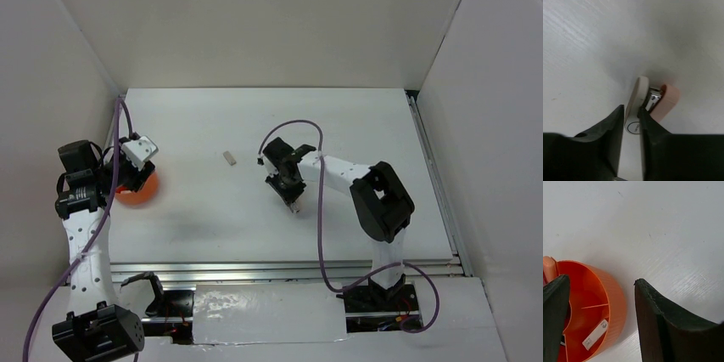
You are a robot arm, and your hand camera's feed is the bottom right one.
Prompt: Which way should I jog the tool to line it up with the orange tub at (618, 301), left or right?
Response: right

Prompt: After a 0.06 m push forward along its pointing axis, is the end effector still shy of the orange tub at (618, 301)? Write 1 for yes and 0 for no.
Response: 1

